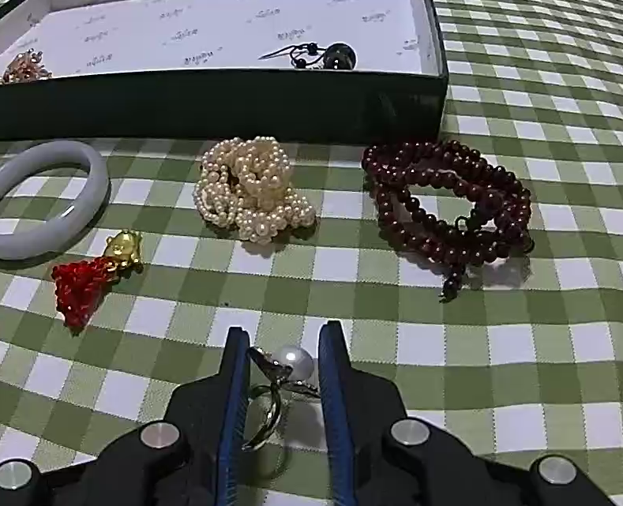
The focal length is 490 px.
farther target (the spot at pixel [272, 298], the spot at pixel [223, 123]) - the spot at pixel [223, 123]
the spot at pixel [129, 174] depth from viewpoint - 19.8 centimeters
depth order the spot at pixel [24, 317] vs the spot at pixel [277, 429] - farther - the spot at pixel [24, 317]
depth to the spot at pixel [369, 355] - 14.0 centimeters
range to the spot at pixel [531, 339] - 13.9 centimeters
distance from the spot at pixel [223, 123] to the spot at pixel [531, 339] - 15.0 centimeters
